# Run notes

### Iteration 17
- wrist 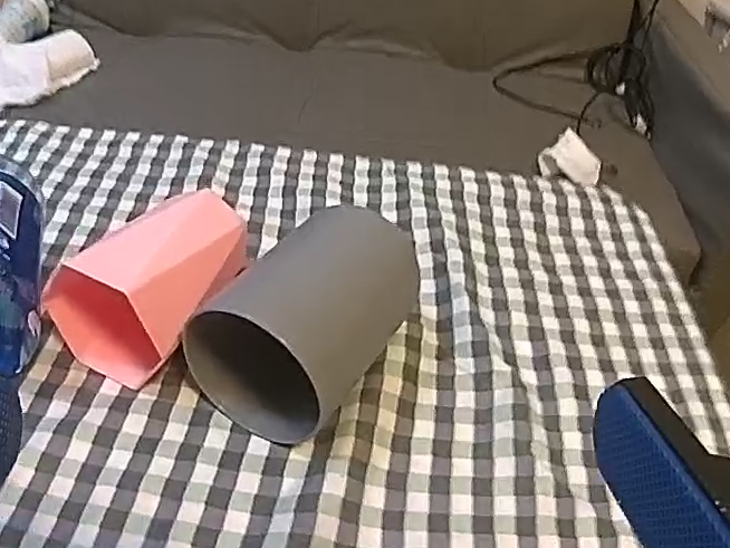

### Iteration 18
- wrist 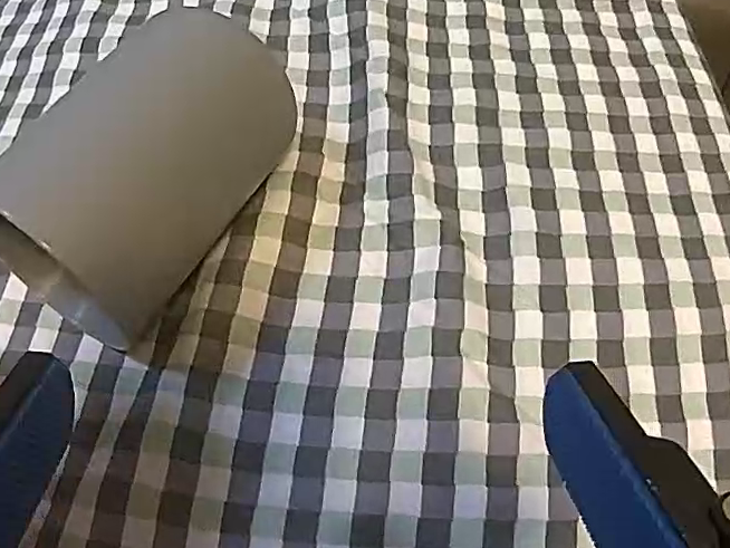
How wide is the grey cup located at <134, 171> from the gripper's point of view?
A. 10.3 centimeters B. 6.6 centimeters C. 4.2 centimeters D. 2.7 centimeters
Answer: B
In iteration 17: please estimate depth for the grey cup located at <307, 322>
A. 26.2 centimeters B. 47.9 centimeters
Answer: A
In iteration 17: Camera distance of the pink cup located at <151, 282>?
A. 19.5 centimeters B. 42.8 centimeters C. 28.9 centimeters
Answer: C
